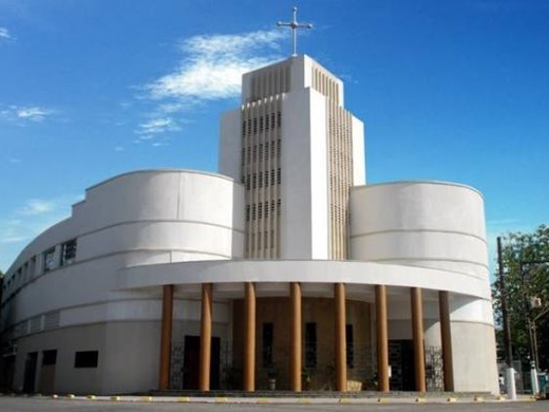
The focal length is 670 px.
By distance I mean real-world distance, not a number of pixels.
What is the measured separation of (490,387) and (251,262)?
17693 millimetres

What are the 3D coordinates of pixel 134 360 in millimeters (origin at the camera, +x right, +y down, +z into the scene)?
(-7279, 8047, 34555)

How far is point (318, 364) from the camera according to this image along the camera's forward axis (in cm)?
3478

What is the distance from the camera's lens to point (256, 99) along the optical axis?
43452 millimetres

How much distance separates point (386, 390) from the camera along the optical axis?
30490 millimetres

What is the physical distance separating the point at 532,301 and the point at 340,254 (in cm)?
1382

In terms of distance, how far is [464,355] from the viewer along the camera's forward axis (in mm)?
38614

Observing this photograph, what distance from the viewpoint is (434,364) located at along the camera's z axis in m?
36.5

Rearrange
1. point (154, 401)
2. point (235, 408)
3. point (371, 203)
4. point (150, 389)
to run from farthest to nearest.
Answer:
point (371, 203) → point (150, 389) → point (154, 401) → point (235, 408)

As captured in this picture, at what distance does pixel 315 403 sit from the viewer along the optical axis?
2558 centimetres

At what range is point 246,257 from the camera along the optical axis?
3922 centimetres

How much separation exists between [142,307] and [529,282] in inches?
1593

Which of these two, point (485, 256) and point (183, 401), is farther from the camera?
point (485, 256)

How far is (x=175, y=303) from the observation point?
35416 millimetres

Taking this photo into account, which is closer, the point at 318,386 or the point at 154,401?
the point at 154,401

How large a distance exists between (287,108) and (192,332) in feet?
48.3

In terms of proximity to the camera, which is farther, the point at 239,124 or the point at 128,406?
the point at 239,124

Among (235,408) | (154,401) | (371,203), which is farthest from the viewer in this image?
(371,203)

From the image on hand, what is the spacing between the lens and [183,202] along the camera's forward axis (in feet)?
121

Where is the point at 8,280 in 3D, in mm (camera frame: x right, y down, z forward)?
(-22544, 6319, 56136)

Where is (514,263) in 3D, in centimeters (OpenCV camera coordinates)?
(2288, 548, 6416)

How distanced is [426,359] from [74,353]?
19587mm

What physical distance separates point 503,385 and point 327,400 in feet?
112
